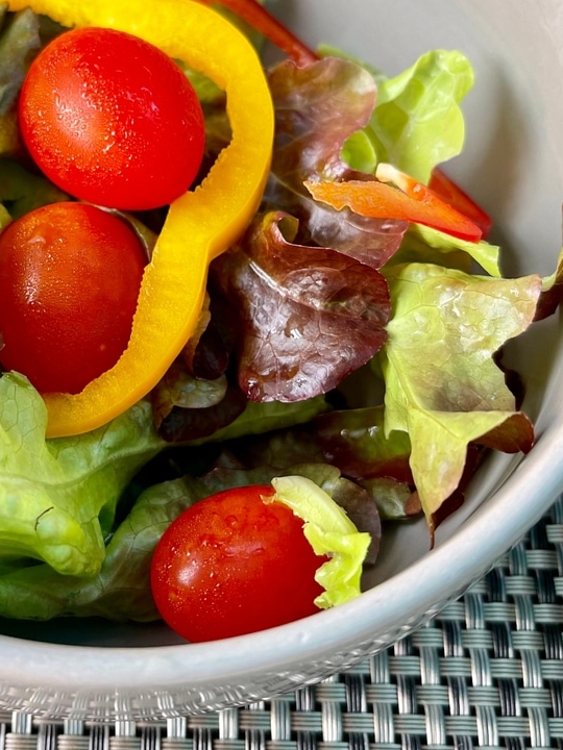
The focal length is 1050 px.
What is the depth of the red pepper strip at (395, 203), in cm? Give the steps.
Endpoints: (305, 185), (480, 227)
Physical size: about 2.6 cm
Apparent size = sqrt((480 - 305)^2 + (227 - 185)^2) = 180 px
Distance = focal length * physical size / apparent size = 1050 * 2.6 / 180 = 15.2 cm
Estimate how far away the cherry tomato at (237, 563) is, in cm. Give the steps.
Endpoints: (150, 563), (322, 563)
Physical size: about 2.2 cm
Apparent size = 322 - 150 = 172 px
Distance = focal length * physical size / apparent size = 1050 * 2.2 / 172 = 13.4 cm
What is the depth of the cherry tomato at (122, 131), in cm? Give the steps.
Endpoints: (18, 120), (204, 120)
Physical size: about 2.6 cm
Apparent size = 204 - 18 = 186 px
Distance = focal length * physical size / apparent size = 1050 * 2.6 / 186 = 14.7 cm
